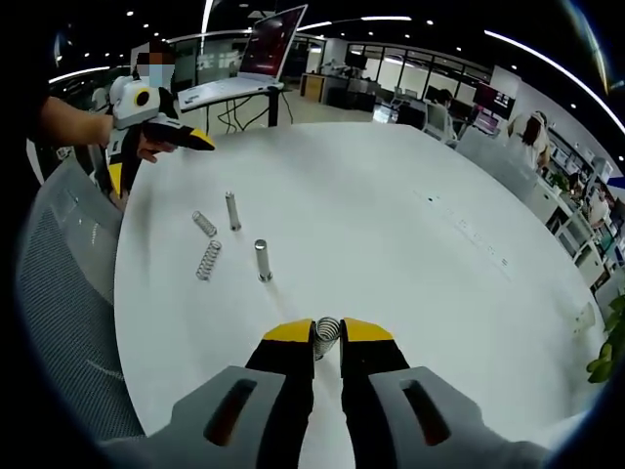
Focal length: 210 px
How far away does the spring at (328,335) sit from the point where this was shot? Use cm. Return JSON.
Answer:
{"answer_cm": 10.9}
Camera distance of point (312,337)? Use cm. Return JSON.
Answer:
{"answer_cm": 9.2}
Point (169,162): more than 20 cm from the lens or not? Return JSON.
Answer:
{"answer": true}
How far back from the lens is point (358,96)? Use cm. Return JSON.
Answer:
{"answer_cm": 427.6}
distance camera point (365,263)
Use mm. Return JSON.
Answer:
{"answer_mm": 260}
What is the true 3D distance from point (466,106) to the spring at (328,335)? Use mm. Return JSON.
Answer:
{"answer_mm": 5875}
